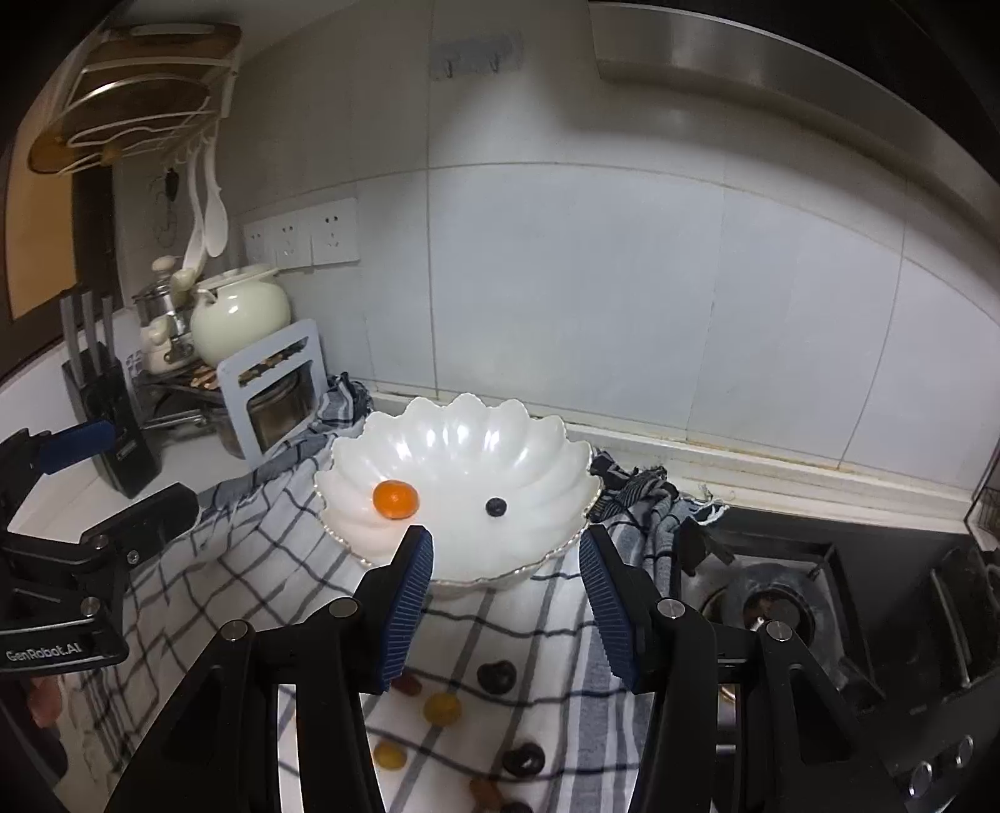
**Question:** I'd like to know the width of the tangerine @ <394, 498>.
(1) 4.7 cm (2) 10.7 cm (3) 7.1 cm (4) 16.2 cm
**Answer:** (1)

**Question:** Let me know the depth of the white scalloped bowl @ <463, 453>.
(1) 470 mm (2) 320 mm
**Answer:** (1)

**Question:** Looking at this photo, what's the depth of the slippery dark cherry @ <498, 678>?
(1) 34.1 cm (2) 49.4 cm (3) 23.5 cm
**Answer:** (3)

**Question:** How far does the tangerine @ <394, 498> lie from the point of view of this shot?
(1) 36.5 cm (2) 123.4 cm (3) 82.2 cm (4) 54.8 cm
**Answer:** (1)

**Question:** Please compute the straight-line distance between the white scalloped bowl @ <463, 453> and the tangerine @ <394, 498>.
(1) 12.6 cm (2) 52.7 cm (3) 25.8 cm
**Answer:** (1)

